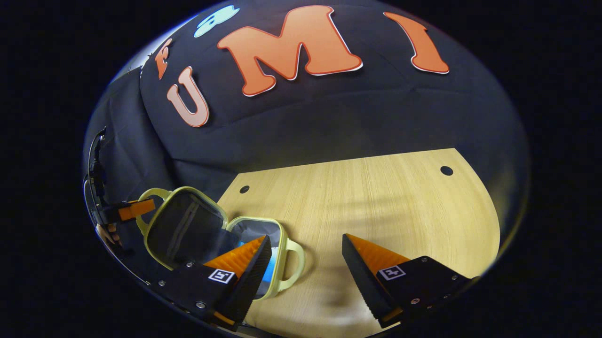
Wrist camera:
Depth reading at the point at [221, 212]? Measure in centimetres.
Answer: 42.8cm
From where the camera stands, is the point at [325, 227] or the point at [344, 164] closer?
Answer: the point at [325, 227]
What's the camera-distance offset of the point at [278, 167] beyond the point at [259, 75]? Measure in centimetres.
Answer: 33.6cm
Can you tell how far the point at [303, 190] is from the camera? Measure in centimetres.
Answer: 54.2cm
How far off is the point at [221, 212] from the point at [359, 75]? Measure in centimetres.
Answer: 62.5cm
Measure the straight-line distance from the point at [278, 167] to the point at [303, 190]. Measure in centimetres.
Answer: 20.5cm
